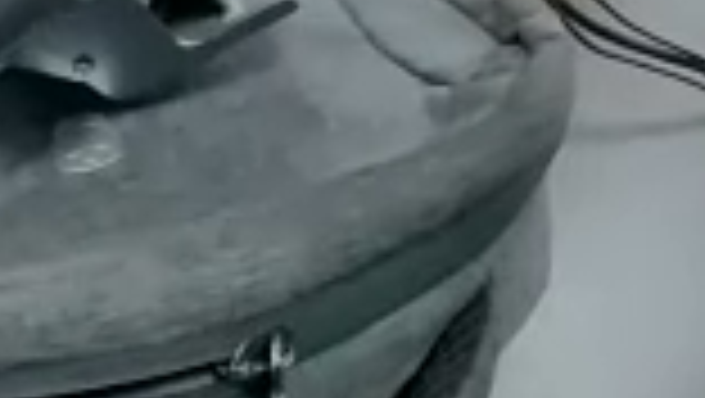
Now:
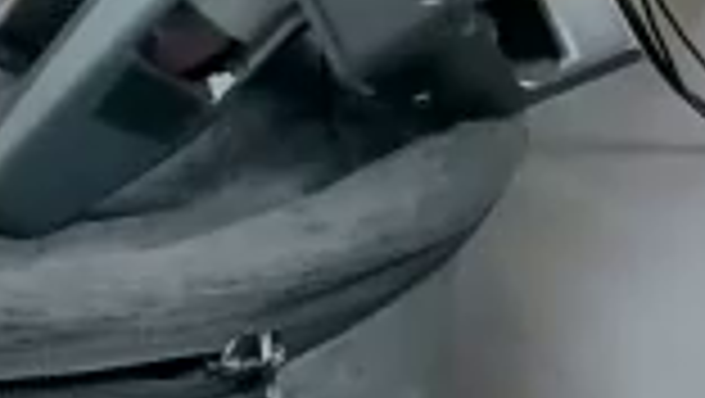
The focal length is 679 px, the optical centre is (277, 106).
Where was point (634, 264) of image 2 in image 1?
[569, 241]
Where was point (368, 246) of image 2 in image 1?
[312, 272]
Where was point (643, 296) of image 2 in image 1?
[581, 273]
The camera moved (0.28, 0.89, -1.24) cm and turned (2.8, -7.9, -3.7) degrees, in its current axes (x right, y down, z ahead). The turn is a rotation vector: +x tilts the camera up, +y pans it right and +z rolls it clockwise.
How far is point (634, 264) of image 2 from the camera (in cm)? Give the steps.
In image 1: (569, 241)
Lens distortion: too large to triangulate
Estimated depth ≈ 20.2 cm
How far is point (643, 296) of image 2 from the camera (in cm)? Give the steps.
In image 1: (581, 273)
Lens distortion: too large to triangulate
Estimated depth ≈ 19.2 cm
